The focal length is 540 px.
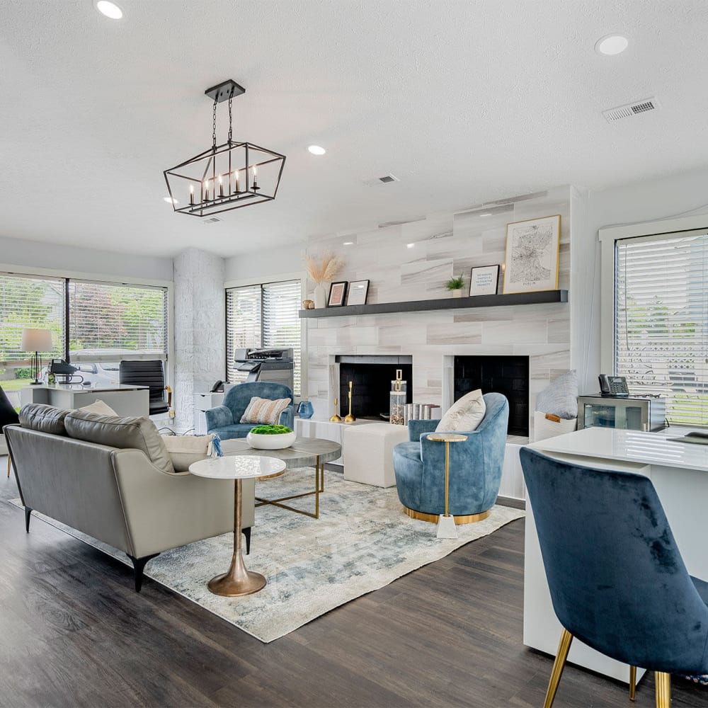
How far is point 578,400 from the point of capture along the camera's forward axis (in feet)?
13.9

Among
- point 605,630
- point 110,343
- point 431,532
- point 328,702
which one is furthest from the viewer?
point 110,343

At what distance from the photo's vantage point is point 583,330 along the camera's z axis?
4.54 m

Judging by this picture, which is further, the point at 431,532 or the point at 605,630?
the point at 431,532

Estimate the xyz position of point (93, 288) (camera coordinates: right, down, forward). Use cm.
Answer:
(-345, -87, 717)

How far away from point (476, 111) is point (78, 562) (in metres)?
3.47

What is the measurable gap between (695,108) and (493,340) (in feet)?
7.56

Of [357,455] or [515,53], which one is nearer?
[515,53]

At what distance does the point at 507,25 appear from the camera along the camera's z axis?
7.70ft

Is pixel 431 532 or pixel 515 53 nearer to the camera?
pixel 515 53

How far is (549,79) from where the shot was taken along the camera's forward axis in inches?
110

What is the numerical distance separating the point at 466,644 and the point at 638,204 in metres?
3.67

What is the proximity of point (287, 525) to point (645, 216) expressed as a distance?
3.63m

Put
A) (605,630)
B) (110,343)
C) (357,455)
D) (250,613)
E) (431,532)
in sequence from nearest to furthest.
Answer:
(605,630) → (250,613) → (431,532) → (357,455) → (110,343)

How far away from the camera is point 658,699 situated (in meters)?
1.37

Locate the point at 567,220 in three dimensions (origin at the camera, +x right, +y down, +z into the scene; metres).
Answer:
(1.75, -1.10, 4.45)

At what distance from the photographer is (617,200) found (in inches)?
176

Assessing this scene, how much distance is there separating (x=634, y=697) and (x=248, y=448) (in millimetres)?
2861

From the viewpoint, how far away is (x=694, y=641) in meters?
1.32

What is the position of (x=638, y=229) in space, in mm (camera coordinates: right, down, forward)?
(2263, -989, 4320)

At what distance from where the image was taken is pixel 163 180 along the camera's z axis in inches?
181

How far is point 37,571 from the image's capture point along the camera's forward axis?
2.97 metres

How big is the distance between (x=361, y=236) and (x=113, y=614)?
4474mm
